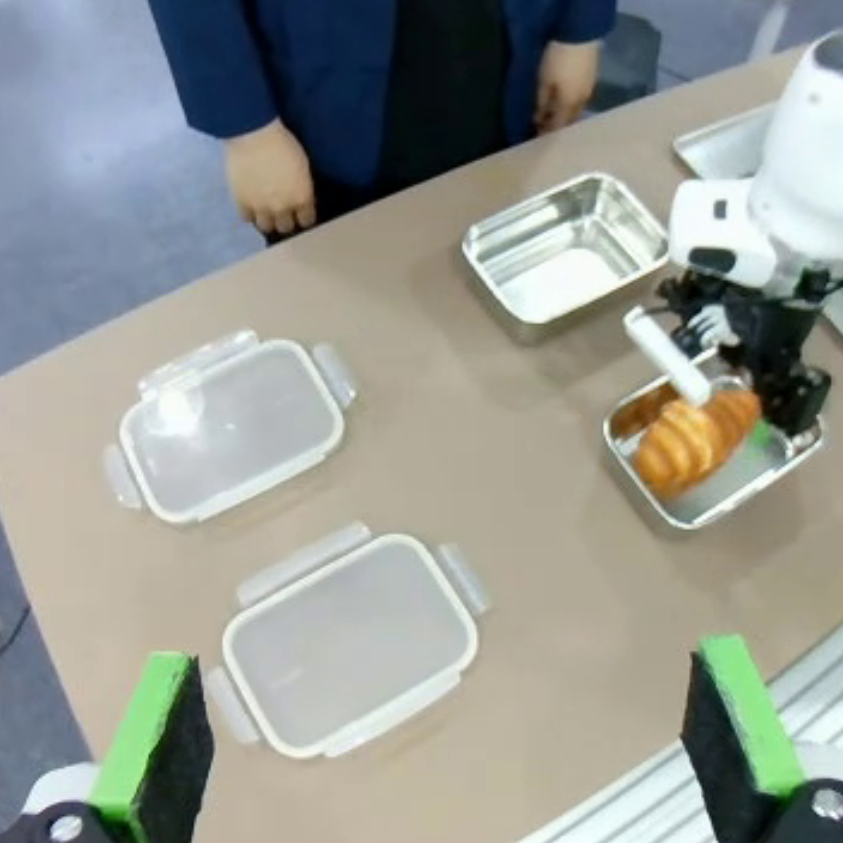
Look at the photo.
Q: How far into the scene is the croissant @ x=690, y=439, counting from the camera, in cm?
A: The depth is 72.3 centimeters.
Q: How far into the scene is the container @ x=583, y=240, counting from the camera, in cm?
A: The depth is 87.4 centimeters.
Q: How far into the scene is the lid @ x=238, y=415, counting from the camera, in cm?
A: The depth is 76.4 centimeters.
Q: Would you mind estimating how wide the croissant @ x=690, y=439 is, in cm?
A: Around 7.4 centimeters, I'd say.
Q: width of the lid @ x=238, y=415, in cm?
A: About 19.0 centimeters, judging by the image.
